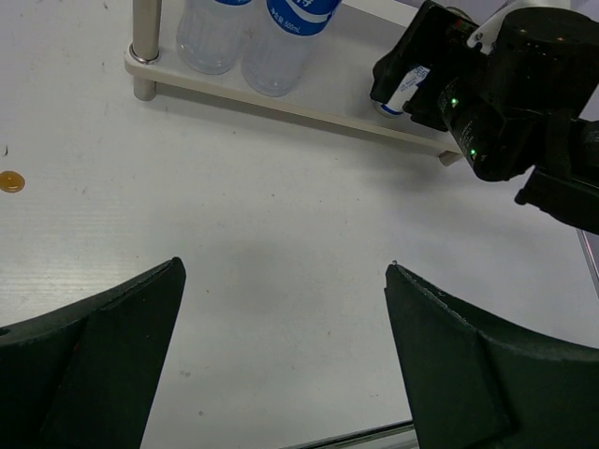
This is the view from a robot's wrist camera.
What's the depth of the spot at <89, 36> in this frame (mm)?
I'd estimate 432mm.
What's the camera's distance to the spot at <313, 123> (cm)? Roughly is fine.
Around 52cm.
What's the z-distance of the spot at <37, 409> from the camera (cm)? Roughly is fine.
Estimated at 7cm.
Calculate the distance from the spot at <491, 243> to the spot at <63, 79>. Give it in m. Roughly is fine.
My estimate is 0.63m.
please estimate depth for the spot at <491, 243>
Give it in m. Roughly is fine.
Somewhere near 0.59m.
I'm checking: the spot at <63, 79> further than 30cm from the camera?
yes
